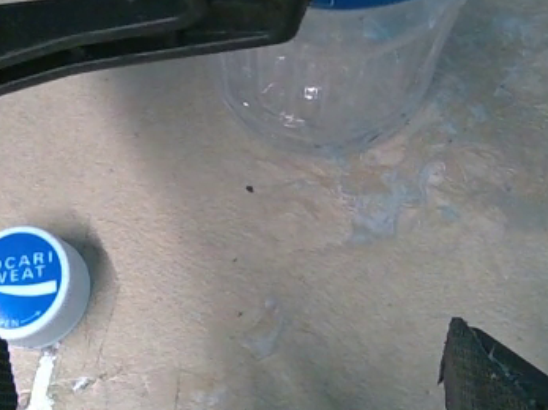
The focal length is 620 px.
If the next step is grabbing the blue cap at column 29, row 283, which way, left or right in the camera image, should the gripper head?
left
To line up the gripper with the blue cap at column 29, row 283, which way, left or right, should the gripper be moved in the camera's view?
left
